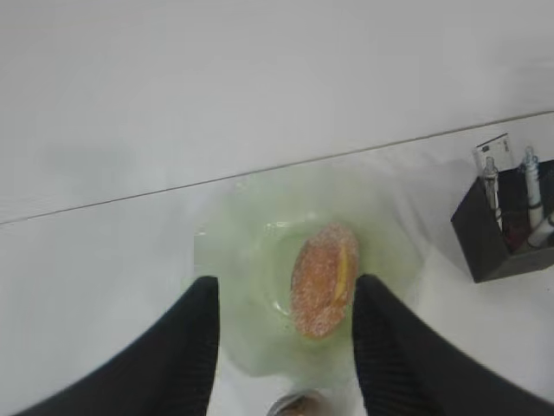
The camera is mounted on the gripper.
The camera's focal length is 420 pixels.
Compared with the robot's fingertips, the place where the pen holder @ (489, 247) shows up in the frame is higher.
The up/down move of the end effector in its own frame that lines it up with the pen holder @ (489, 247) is 0.103 m down.
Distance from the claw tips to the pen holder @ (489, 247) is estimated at 0.307 m.
